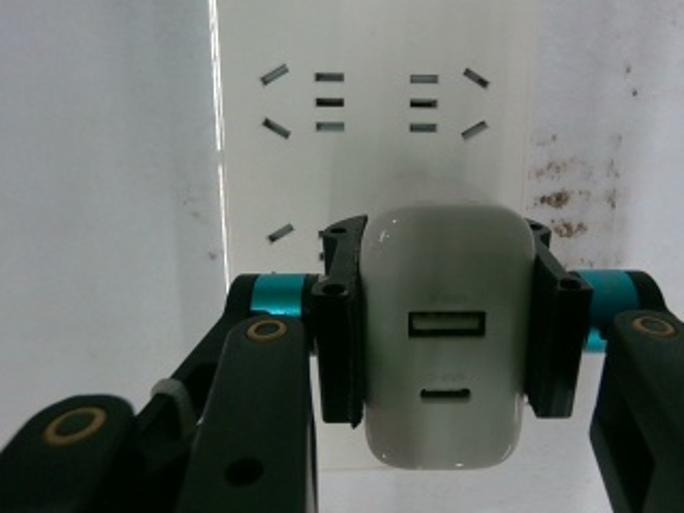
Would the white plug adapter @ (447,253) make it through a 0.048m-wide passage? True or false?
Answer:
True
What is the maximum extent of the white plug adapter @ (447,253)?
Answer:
0.053m
